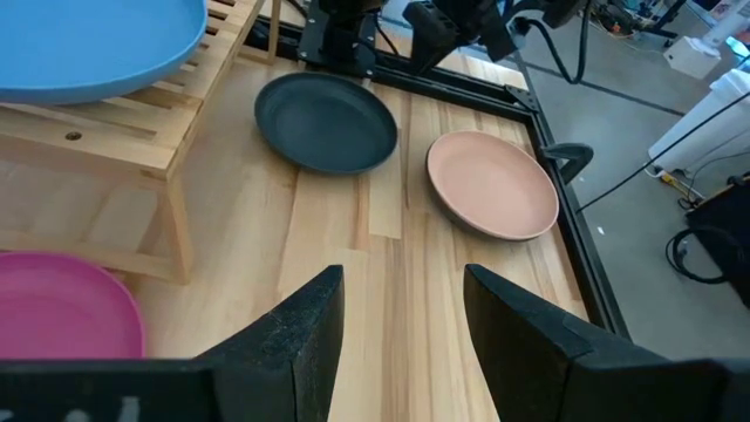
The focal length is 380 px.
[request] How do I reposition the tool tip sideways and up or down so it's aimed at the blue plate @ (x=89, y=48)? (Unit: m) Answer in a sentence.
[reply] Getting the TCP in line with the blue plate takes 0.21 m to the left and 0.07 m up.
